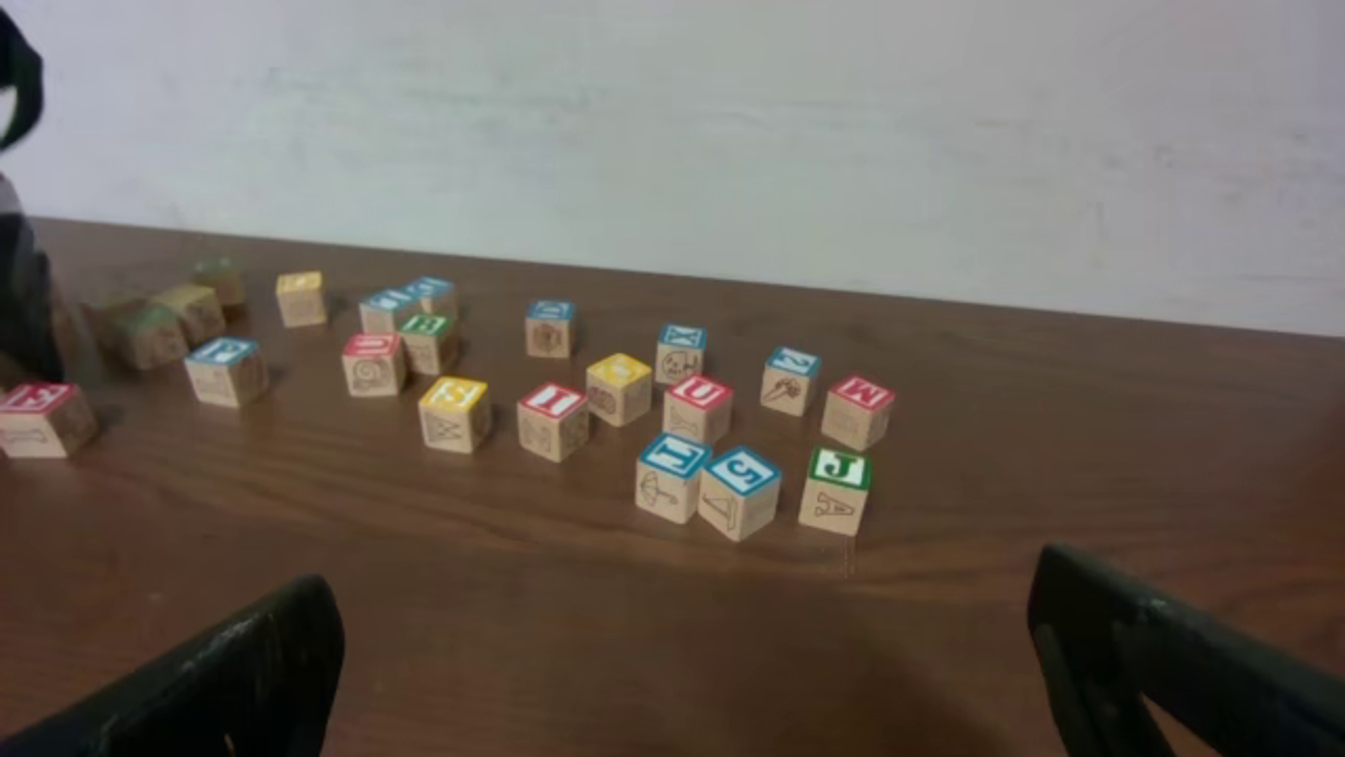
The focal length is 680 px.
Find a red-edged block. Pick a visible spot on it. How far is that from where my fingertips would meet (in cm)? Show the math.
Where the fingertips would meet: pixel (664, 626), depth ≈ 9.5 cm
Red-edged block: pixel (698, 400), depth ≈ 39.3 cm
Forward = object depth − fingertip depth = 39.3 − 9.5 = 29.8 cm
Right of the fingertips ≈ 1.9 cm
Down from the fingertips ≈ -2.1 cm
Distance = √(forward² + right² + down²) = √(29.8² + 1.9² + (-2.1)²) = 29.9 cm
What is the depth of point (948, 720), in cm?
26.5
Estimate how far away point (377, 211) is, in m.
0.633
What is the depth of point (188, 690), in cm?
6.6
